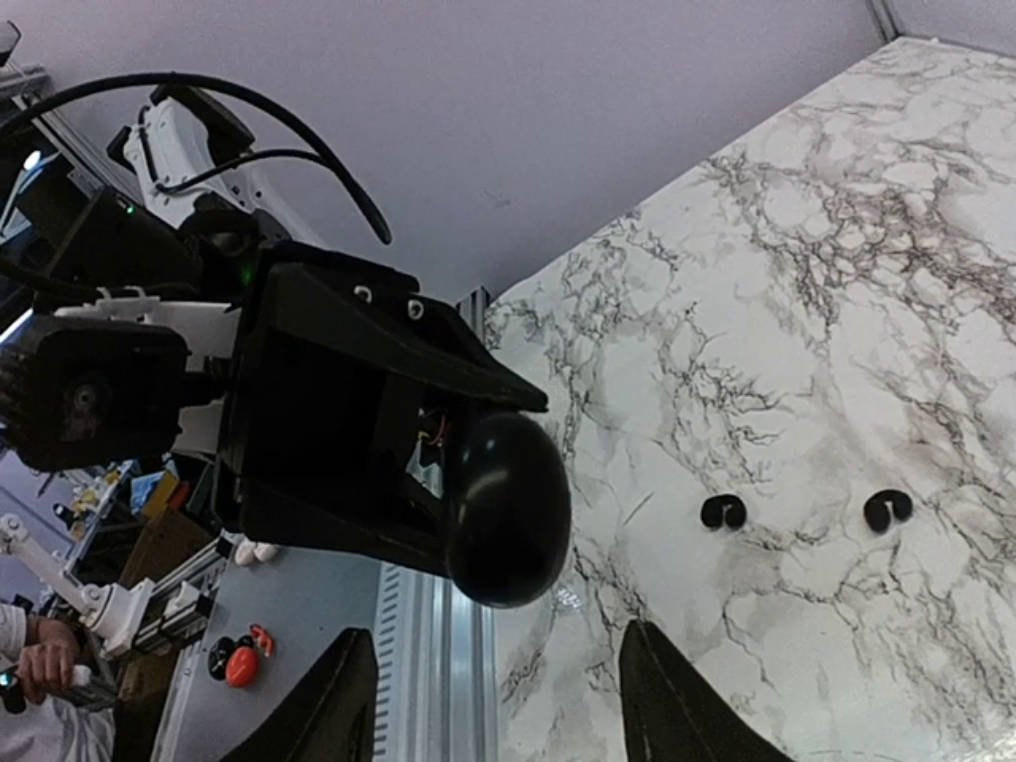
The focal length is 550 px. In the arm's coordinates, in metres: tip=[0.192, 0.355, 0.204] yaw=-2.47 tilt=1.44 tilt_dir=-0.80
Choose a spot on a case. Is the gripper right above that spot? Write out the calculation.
Case: at (505, 508)
Spot straight below the gripper: below the picture
Offset right in the picture ≈ 0.014 m
Offset up in the picture ≈ 0.018 m
Picture right, in the arm's axes = (cos(yaw), sin(yaw)) = (cos(-2.47), sin(-2.47)) = (-0.783, -0.622)
Picture up, in the arm's axes = (-sin(yaw), cos(yaw)) = (0.622, -0.783)
Move = offset right × picture right + offset up × picture up = 0.014 × (-0.783, -0.622) + 0.018 × (0.622, -0.783) = (0.000, -0.023) m
Target = tip + move = (0.192, 0.355) + (0.000, -0.023) = (0.192, 0.332) m
Length of the move = √(0.000² + (-0.023)²) = 0.023 m
Lined up (within 0.02 m)? 0.023 ≥ 0.02, so no
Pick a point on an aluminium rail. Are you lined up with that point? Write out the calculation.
Aluminium rail: at (429, 667)
Spot straight below the gripper: below the picture
Offset right in the picture ≈ -0.209 m
Offset up in the picture ≈ 0.128 m
Picture right, in the arm's axes = (cos(yaw), sin(yaw)) = (cos(-2.47), sin(-2.47)) = (-0.783, -0.622)
Picture up, in the arm's axes = (-sin(yaw), cos(yaw)) = (0.622, -0.783)
Move = offset right × picture right + offset up × picture up = -0.209 × (-0.783, -0.622) + 0.128 × (0.622, -0.783) = (0.243, 0.030) m
Target = tip + move = (0.192, 0.355) + (0.243, 0.030) = (0.435, 0.385) m
Length of the move = √(0.243² + 0.030²) = 0.245 m
Lined up (within 0.02 m)? 0.245 ≥ 0.02, so no
